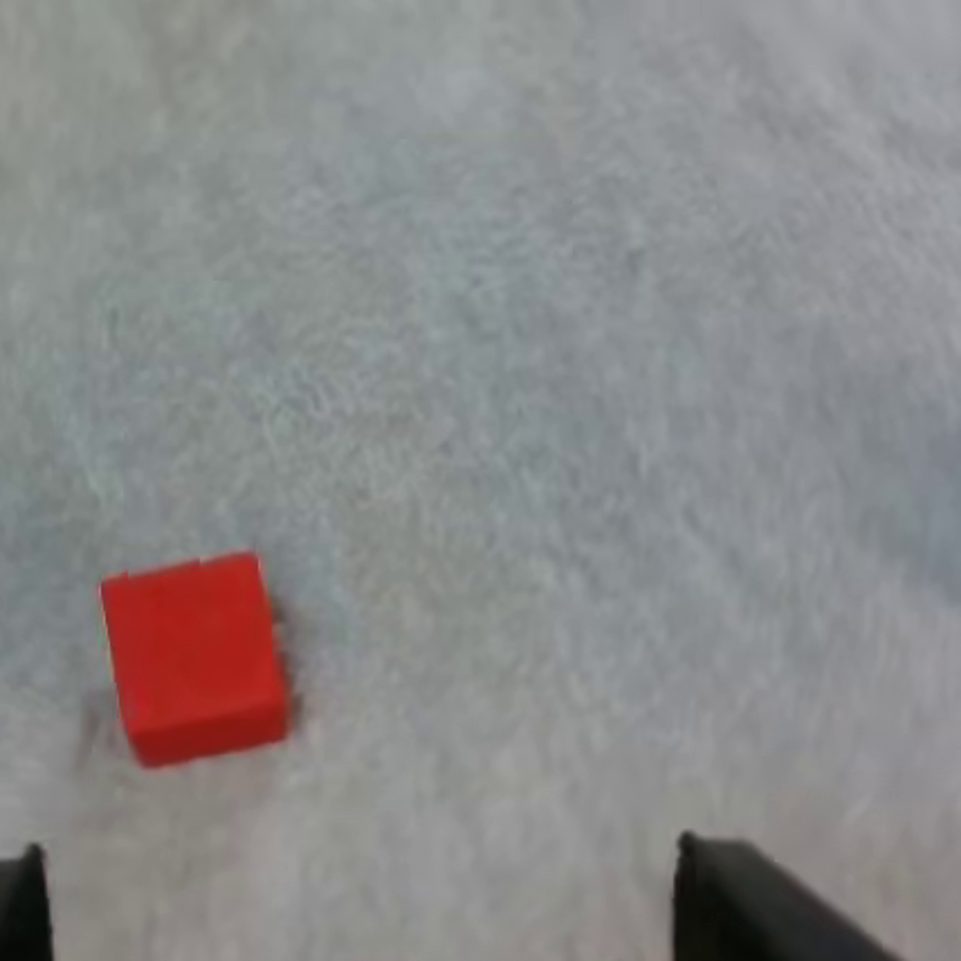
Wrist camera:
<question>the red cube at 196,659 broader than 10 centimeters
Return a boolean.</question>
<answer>false</answer>
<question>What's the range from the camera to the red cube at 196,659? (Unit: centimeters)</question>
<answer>Looks like 32.9 centimeters.</answer>
